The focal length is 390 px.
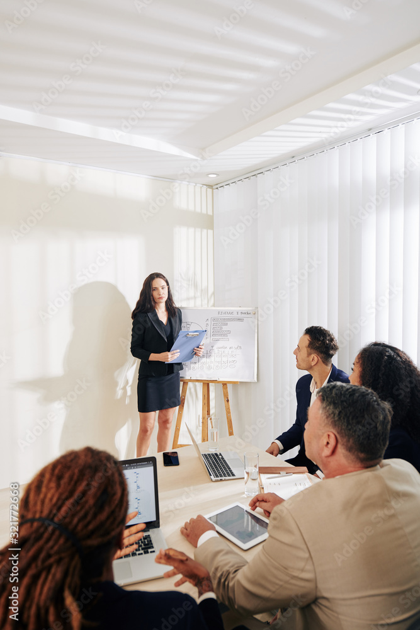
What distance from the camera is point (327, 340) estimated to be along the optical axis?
2.58 meters

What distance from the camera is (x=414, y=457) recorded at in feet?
5.41

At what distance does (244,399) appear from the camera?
13.0 ft

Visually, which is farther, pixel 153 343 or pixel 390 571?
pixel 153 343

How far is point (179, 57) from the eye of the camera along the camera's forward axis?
2.02 metres

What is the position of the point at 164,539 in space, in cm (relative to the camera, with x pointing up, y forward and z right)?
(-84, 145, -17)

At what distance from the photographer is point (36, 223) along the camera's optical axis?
126 inches

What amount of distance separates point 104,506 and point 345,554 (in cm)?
67

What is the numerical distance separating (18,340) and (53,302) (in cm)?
41

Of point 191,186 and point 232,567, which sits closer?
point 232,567

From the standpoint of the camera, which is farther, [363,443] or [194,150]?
[194,150]

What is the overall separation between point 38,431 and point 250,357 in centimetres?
197

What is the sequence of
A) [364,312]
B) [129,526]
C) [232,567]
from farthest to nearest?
[364,312] → [129,526] → [232,567]

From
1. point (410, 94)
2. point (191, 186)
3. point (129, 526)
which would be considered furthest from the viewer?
point (191, 186)

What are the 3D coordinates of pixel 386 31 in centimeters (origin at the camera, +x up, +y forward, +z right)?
(135, 184, 84)

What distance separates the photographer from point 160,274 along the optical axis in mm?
3623

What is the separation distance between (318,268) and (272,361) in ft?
3.25

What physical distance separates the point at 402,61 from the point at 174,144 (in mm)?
1765

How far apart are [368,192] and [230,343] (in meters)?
1.77

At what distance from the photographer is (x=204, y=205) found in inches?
167

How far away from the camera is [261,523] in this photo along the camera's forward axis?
5.05ft

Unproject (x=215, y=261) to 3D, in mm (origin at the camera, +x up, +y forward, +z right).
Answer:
(597, 4297, 63)

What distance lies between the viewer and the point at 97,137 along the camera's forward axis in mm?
2826
